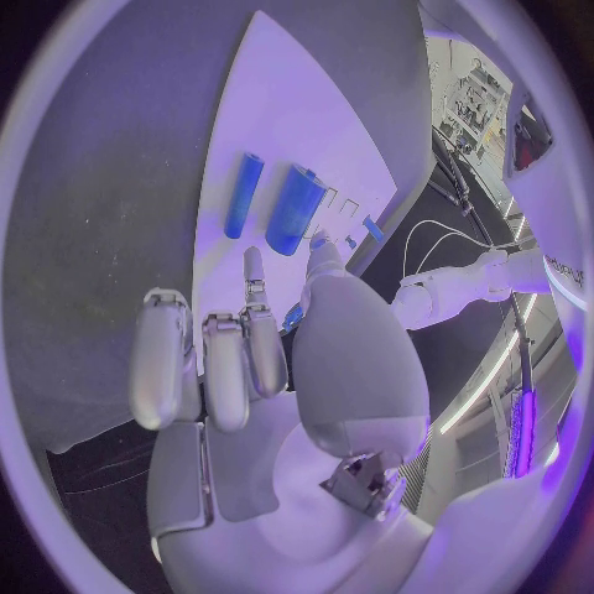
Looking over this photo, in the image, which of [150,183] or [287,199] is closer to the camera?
[150,183]

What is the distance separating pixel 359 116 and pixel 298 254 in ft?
0.506

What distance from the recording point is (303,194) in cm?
11.9

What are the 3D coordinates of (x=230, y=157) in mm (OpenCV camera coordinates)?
(-37, -69, 88)

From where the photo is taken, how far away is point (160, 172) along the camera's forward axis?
0.224 feet

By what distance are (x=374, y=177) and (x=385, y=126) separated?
0.227 ft

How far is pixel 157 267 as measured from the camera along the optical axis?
4.19 inches

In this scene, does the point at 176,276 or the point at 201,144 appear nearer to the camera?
the point at 201,144

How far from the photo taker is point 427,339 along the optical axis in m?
0.730

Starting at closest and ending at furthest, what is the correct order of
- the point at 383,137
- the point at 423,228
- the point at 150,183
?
the point at 150,183, the point at 383,137, the point at 423,228

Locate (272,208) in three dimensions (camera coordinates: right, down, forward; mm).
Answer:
(-16, -63, 141)

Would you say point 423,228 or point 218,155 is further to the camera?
point 423,228

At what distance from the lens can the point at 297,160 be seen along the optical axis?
0.394 feet

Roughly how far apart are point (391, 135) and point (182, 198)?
260 mm

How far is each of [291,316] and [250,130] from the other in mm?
324

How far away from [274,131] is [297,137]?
0.073ft

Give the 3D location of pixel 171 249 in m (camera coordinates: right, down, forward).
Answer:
(-0.090, -0.029, 0.106)

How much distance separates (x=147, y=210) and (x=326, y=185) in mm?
161

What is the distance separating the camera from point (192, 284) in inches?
5.56

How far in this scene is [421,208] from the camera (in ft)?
1.856

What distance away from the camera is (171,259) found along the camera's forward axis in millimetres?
111

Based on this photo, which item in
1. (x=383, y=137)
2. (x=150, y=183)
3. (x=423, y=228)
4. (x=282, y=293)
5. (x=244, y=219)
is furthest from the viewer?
(x=423, y=228)

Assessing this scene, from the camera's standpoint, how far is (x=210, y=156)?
7.9 centimetres
